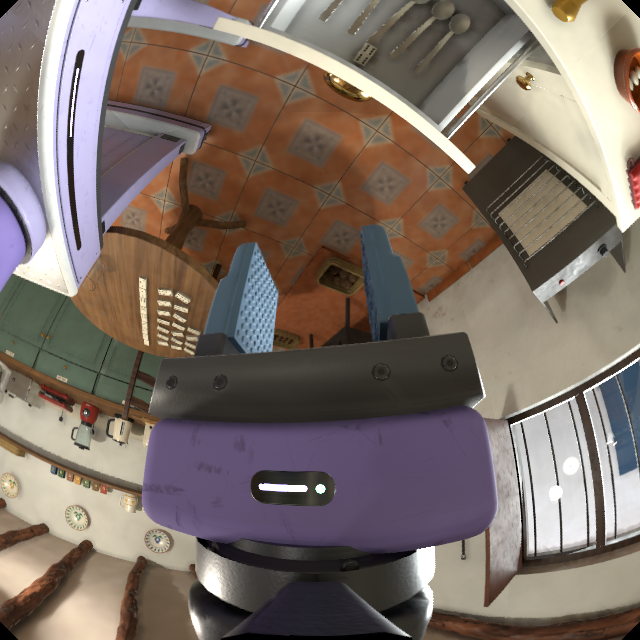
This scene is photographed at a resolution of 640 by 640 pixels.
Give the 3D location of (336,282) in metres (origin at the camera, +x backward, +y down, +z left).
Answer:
(-1.602, -0.229, -0.101)

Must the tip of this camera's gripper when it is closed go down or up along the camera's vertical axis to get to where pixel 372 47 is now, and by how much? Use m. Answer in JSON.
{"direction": "up", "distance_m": 0.462}

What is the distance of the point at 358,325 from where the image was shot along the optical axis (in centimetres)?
209.5

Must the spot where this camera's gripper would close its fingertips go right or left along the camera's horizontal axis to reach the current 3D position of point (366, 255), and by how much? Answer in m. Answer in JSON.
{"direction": "right", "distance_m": 0.021}

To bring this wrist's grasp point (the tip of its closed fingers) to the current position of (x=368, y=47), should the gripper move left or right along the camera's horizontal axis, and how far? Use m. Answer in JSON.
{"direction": "right", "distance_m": 0.090}

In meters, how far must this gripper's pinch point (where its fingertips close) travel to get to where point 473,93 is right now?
0.44

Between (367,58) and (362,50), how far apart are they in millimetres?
19

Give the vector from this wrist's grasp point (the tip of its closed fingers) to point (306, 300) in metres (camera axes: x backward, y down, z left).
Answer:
(-1.714, -0.108, 0.091)

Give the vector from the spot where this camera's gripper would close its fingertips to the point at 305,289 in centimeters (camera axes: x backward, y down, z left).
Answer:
(-162.0, -17.4, 9.3)

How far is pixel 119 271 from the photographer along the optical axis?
0.63 meters

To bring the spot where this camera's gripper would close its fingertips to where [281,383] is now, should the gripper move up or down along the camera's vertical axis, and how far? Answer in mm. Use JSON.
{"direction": "down", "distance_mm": 44}

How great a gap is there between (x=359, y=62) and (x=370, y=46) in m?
0.04

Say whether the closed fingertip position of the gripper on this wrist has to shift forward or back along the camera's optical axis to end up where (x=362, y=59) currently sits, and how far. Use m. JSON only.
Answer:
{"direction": "forward", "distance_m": 0.183}

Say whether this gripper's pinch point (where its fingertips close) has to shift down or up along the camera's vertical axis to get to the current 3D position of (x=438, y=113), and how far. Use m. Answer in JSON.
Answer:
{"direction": "up", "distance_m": 0.329}

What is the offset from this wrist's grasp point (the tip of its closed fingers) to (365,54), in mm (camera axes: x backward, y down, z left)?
(-174, -453, -85)

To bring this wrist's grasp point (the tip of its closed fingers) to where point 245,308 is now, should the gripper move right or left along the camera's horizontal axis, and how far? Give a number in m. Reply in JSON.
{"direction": "left", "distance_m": 0.025}

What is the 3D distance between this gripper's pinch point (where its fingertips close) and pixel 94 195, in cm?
50.4

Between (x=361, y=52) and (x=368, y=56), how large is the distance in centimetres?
1.5

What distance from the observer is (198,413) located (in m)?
0.06

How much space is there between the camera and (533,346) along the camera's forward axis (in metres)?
1.00
